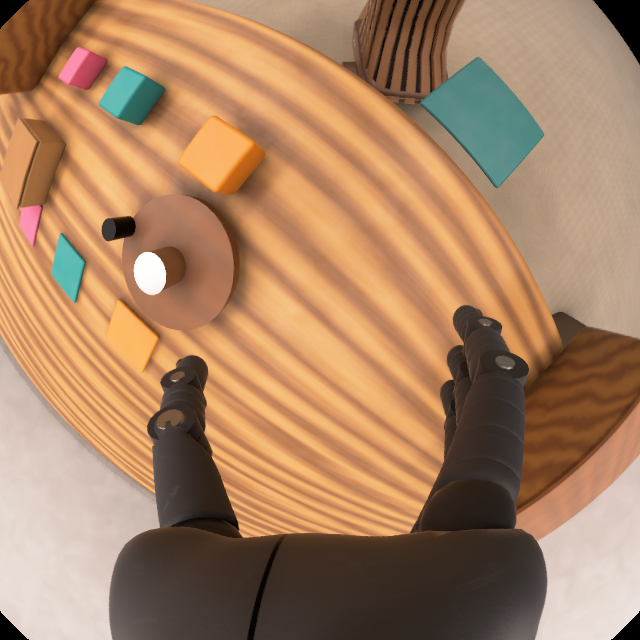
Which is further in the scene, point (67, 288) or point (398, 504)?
point (398, 504)

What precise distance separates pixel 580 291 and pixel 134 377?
2236 mm

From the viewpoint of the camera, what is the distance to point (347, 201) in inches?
9.82

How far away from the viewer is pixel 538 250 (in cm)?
107.2

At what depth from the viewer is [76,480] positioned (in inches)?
64.69

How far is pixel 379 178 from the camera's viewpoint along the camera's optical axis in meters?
0.238

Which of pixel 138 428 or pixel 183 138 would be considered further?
pixel 138 428

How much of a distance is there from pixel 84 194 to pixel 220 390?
37.2cm

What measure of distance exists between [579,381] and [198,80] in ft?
2.078

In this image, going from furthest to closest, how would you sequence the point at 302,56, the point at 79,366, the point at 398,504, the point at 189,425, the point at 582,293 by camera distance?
the point at 582,293 > the point at 398,504 > the point at 79,366 > the point at 302,56 > the point at 189,425

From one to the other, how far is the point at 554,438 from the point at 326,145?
448 mm

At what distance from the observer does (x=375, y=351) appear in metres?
0.314

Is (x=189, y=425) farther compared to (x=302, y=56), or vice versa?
(x=302, y=56)

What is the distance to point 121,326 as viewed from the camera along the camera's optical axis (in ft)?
1.024

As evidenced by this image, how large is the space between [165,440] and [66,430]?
3.869m

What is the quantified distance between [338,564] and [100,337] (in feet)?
1.600

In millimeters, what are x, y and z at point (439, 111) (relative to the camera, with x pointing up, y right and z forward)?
(221, 127, 194)

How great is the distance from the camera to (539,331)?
11.48 inches

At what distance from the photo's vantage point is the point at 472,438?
0.146ft

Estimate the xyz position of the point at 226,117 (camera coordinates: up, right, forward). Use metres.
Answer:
(0.224, -0.103, 0.214)

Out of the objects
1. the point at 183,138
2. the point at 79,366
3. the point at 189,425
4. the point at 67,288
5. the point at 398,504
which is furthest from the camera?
the point at 398,504

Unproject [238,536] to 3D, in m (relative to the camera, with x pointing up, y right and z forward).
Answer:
(-0.056, -0.021, 0.049)

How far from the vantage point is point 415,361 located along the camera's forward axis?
317 mm
